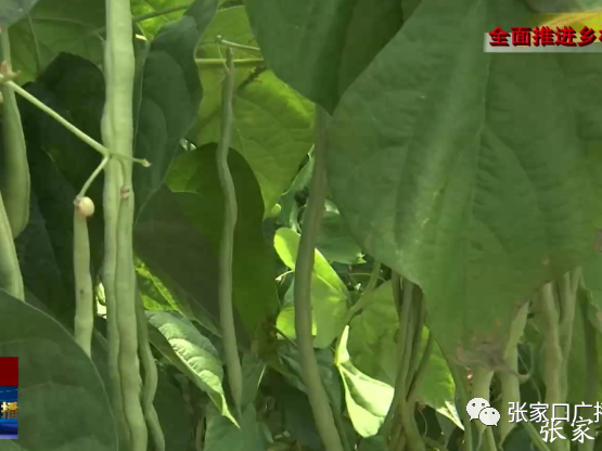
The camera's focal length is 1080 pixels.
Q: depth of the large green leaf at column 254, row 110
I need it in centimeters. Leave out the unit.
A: 68.1
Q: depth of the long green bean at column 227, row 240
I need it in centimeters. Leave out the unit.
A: 54.9
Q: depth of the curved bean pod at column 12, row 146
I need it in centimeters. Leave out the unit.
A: 48.5
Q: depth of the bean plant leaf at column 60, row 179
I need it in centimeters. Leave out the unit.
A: 53.3
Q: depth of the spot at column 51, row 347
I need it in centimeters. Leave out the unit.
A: 42.9
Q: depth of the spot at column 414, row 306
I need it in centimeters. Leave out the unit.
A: 56.3
